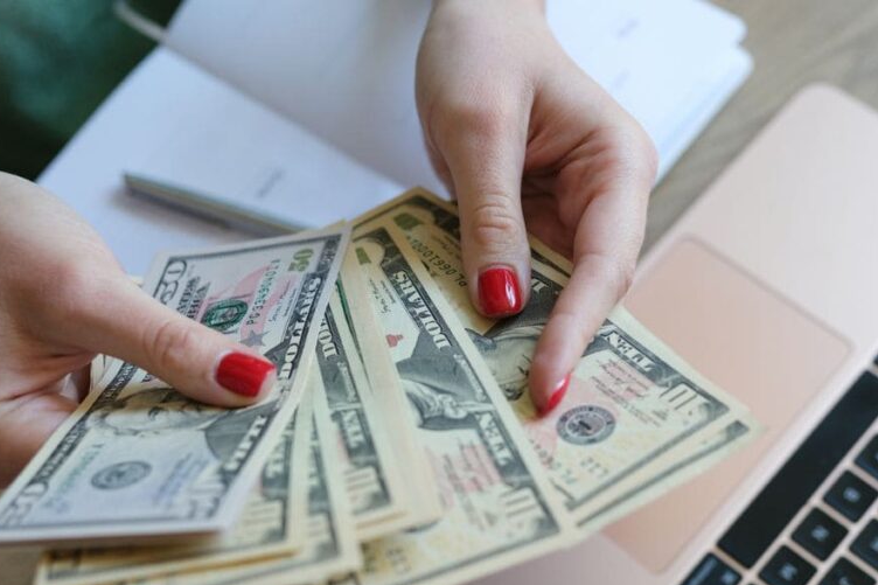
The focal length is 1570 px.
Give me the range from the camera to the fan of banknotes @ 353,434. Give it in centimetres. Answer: 47.2
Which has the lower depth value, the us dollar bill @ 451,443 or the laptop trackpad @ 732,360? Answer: us dollar bill
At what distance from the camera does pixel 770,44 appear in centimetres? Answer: 63.1
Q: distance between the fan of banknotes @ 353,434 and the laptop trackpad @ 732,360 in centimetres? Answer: 16.0
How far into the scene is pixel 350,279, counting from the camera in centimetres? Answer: 52.0
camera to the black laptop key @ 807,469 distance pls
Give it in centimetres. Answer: 54.2
